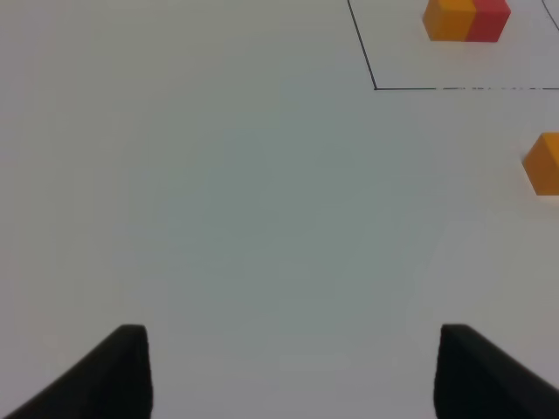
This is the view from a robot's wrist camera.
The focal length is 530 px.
The loose orange cube closer than 0.51 m to the fingertips? Format: JSON -> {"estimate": true}
The template closer than 0.22 m to the fingertips? Format: JSON -> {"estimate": false}
